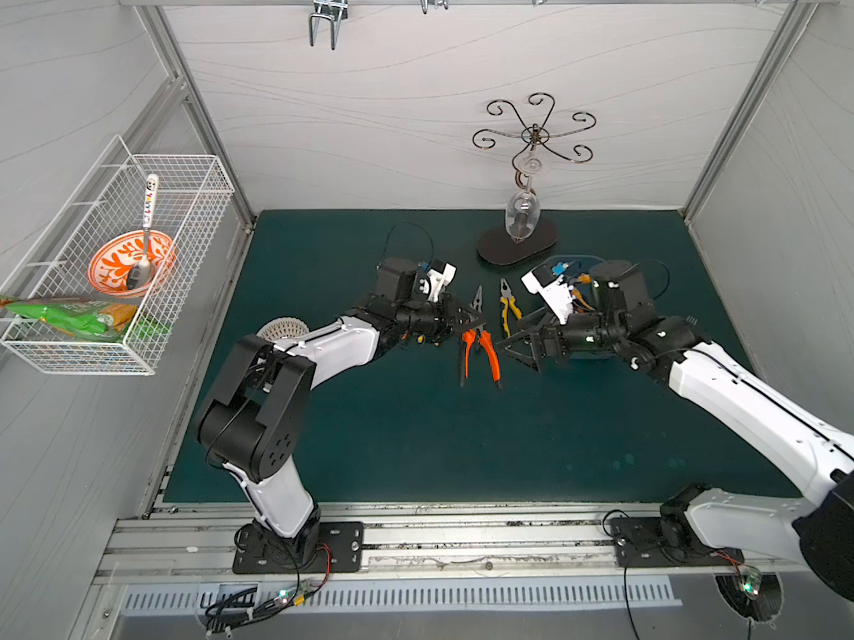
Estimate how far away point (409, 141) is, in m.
1.110
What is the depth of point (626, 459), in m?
0.844
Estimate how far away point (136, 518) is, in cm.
82.1
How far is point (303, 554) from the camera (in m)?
0.659
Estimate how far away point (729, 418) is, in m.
0.507
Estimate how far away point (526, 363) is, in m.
0.691
